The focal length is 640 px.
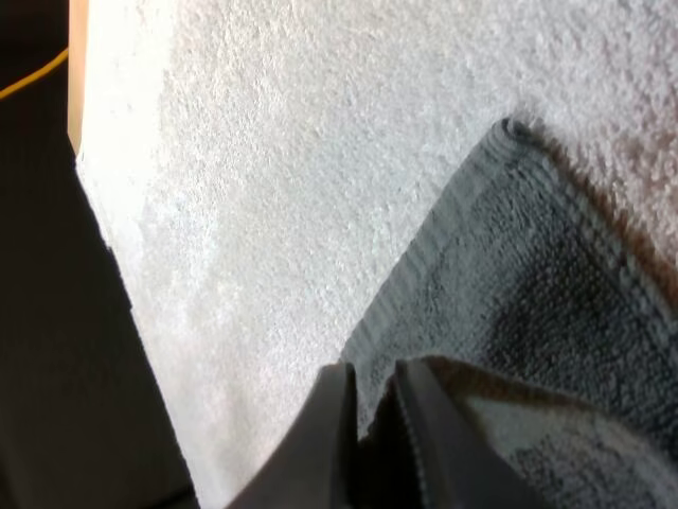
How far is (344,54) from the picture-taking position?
240 mm

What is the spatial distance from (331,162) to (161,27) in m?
0.198

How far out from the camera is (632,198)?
15.4cm

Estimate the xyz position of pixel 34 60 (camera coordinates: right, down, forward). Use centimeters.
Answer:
(-56.5, -36.8, 117.6)

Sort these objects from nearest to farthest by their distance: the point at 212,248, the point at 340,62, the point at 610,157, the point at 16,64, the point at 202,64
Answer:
1. the point at 610,157
2. the point at 340,62
3. the point at 202,64
4. the point at 212,248
5. the point at 16,64

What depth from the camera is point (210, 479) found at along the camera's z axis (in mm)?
576

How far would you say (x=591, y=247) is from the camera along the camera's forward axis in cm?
16.6

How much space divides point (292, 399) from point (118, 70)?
0.991 ft

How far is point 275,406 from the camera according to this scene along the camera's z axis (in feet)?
1.294

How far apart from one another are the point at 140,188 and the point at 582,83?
0.445m

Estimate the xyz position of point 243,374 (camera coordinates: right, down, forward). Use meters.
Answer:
(-0.069, 0.074, 0.433)

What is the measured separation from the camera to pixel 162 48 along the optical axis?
408 mm

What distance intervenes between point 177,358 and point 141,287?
0.092 metres

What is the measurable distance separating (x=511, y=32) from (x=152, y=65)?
0.321 metres

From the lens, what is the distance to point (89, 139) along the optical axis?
25.75 inches

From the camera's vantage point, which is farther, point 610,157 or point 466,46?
point 466,46

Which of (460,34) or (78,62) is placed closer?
(460,34)

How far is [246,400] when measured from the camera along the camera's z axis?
439mm

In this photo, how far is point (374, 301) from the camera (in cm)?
26.4

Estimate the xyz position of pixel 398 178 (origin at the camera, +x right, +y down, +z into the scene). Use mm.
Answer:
(19, -31, 231)

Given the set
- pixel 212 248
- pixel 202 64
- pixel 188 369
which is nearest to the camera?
pixel 202 64

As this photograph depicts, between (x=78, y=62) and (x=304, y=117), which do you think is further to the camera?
(x=78, y=62)

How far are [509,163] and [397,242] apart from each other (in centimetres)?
6.7
